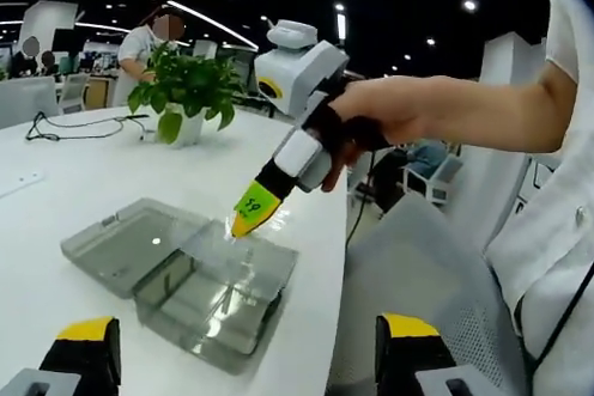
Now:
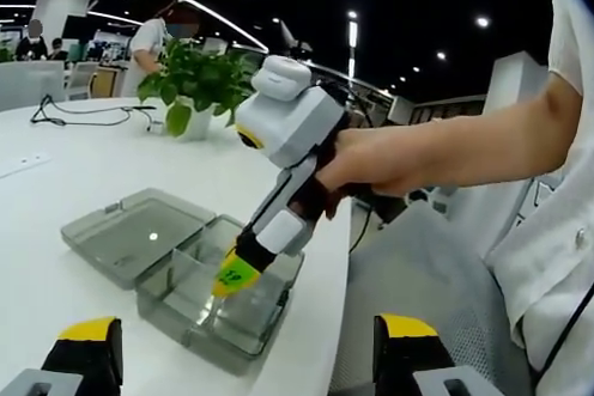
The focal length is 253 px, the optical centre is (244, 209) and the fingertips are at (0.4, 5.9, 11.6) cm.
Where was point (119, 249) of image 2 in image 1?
[116, 260]
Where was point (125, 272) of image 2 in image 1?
[123, 283]
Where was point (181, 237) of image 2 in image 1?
[176, 244]
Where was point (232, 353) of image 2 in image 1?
[229, 353]
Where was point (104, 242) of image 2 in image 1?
[102, 254]
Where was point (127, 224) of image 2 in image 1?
[124, 235]
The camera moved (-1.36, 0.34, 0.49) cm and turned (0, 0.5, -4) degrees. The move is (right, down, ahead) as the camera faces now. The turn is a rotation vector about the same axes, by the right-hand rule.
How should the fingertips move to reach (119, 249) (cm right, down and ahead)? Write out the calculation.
Match in image 1: (116, 260)
Lens distortion: too large to triangulate
Depth ~ 23.6 cm
Right of the camera ~ -13.0 cm
Down from the camera ~ 4.1 cm
From the fingertips = (right, down, depth) - fingertips = (-13.0, 4.1, 23.6) - (0.4, 5.9, 11.6) = (-13.4, -1.8, 12.0) cm
Would the fingertips close on that exact spot? no
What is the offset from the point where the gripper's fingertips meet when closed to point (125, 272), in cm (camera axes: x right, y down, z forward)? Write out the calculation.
Match in image 1: (123, 283)
Lens distortion: too large to triangulate
Depth ~ 20.8 cm
Right of the camera ~ -10.9 cm
Down from the camera ~ 5.7 cm
From the fingertips = (right, down, depth) - fingertips = (-10.9, 5.7, 20.8) - (0.4, 5.9, 11.6) = (-11.3, -0.2, 9.2) cm
Would the fingertips close on that exact spot? no
